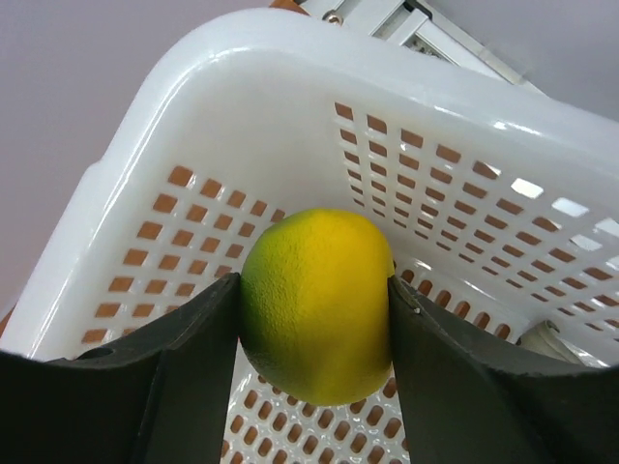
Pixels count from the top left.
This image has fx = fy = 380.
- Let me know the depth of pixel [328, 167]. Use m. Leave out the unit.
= 0.149
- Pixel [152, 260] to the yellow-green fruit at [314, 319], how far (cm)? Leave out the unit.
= 6.1
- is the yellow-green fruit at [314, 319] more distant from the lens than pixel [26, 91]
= no
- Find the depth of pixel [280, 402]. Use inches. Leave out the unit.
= 7.6
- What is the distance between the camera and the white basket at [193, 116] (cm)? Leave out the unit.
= 11.1
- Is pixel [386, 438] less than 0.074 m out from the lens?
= no
